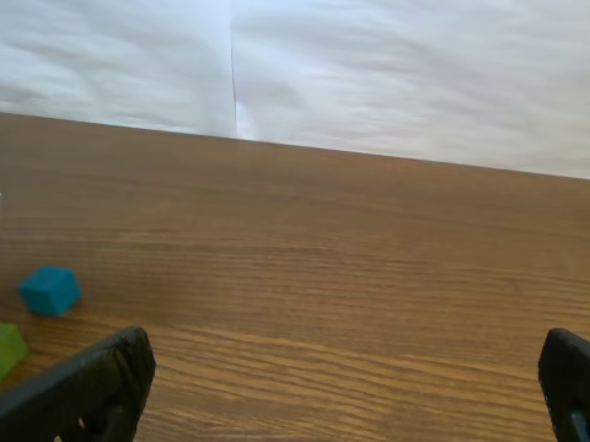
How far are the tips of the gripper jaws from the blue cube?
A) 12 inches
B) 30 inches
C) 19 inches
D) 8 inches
A)
